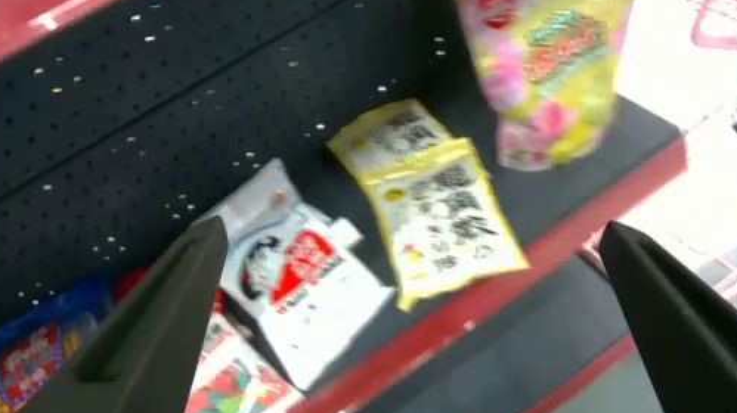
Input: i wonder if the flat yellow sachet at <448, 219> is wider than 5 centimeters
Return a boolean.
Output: True
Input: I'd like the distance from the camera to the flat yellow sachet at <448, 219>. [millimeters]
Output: 523
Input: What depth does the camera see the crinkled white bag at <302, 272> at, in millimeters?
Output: 509
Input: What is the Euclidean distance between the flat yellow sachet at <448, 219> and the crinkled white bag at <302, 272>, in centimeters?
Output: 16.5
